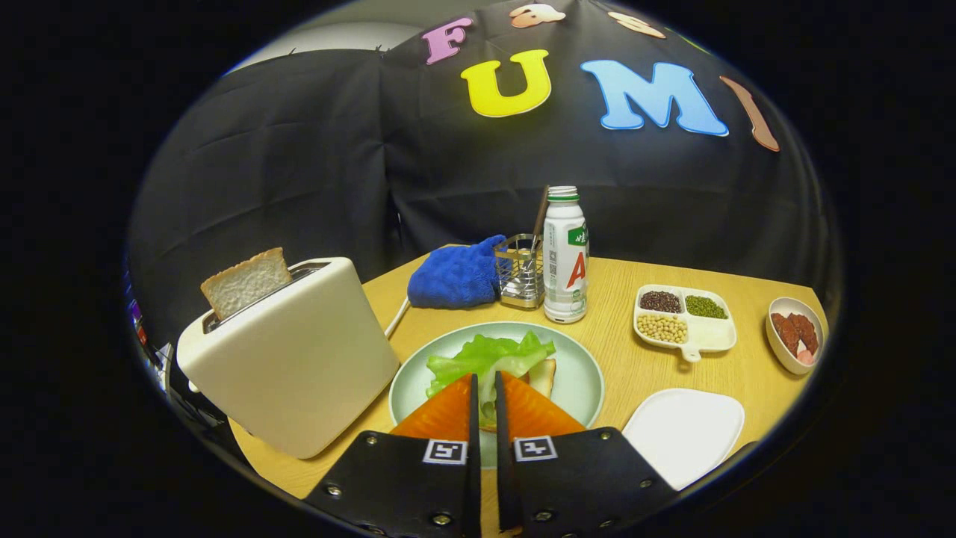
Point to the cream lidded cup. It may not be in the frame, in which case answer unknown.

unknown

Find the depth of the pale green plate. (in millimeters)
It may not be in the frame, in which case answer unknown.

I'd estimate 209 mm.

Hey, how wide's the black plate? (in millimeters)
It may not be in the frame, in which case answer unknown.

unknown

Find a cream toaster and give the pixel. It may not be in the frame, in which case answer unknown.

299,359

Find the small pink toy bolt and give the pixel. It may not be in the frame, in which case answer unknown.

unknown

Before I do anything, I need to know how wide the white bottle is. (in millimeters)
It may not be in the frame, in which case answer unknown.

That'd be about 59 mm.

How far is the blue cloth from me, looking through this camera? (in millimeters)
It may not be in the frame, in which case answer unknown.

The depth is 424 mm.

